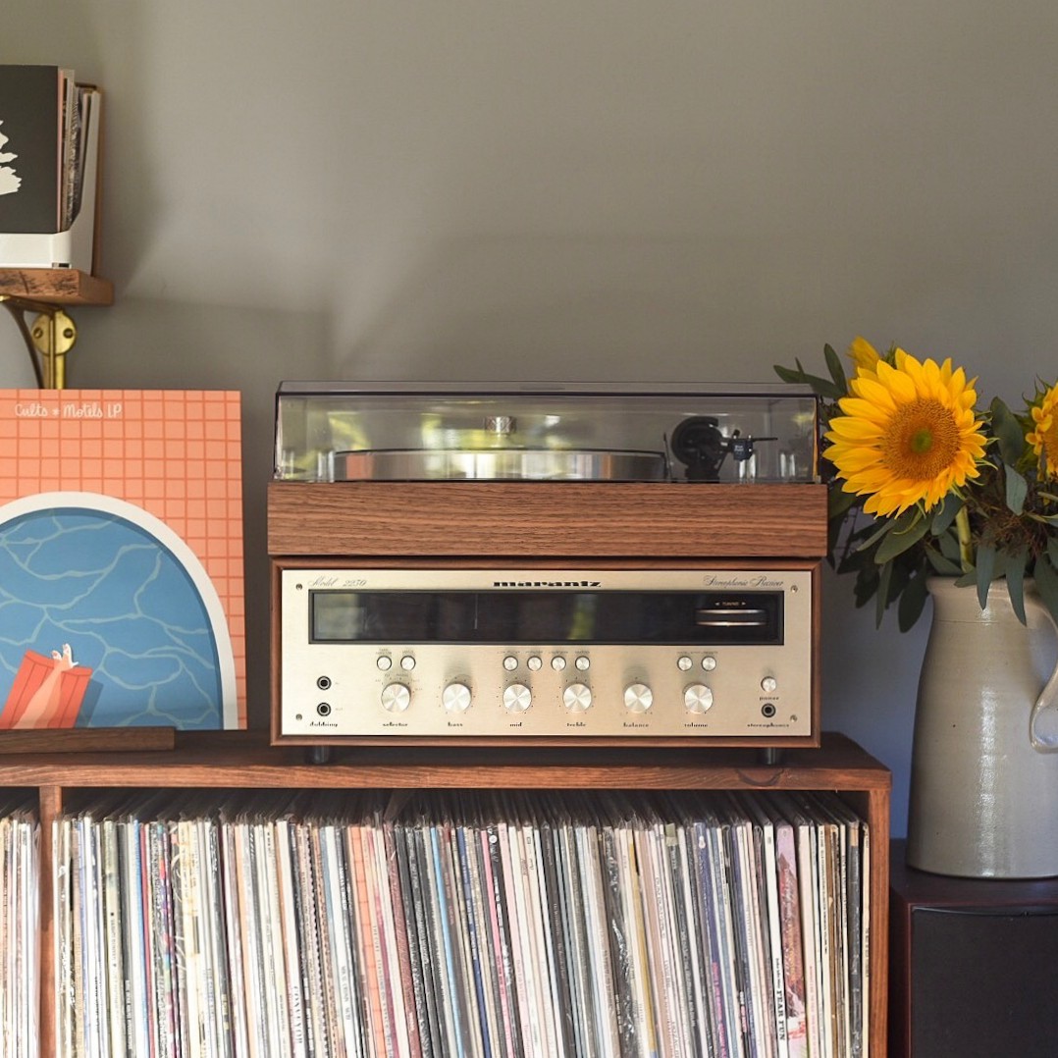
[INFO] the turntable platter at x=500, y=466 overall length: 1 ft.
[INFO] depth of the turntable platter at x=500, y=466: 5 ft.
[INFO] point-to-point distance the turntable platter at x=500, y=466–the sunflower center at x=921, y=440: 1 ft.
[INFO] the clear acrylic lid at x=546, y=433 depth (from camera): 5 ft.
